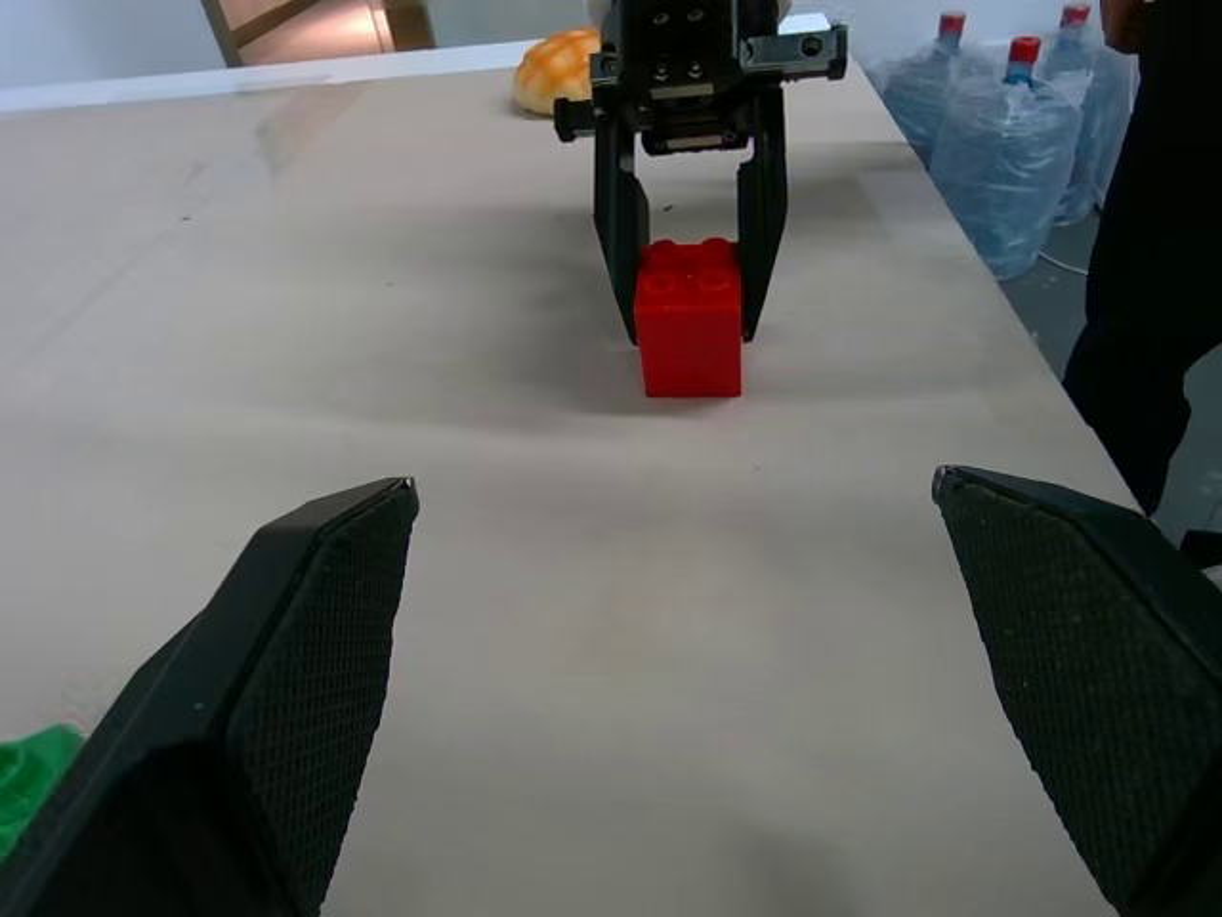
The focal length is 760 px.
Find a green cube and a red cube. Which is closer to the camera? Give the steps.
Green cube: pixel (27, 782), depth: about 12.5 cm
Red cube: pixel (690, 325), depth: about 22.0 cm
Compare the depths: 12.5 < 22.0
Closer: green cube
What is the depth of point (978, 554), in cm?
9.2
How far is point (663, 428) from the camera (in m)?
0.230
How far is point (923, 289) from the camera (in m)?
0.279
